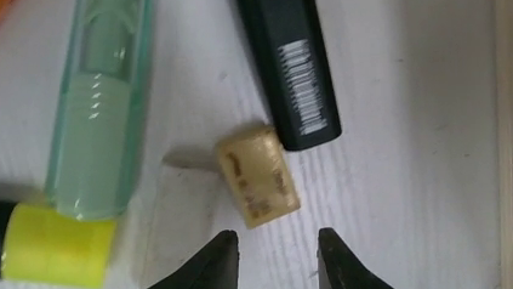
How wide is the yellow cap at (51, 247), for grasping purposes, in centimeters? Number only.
2.3
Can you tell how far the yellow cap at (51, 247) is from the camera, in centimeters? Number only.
15.9
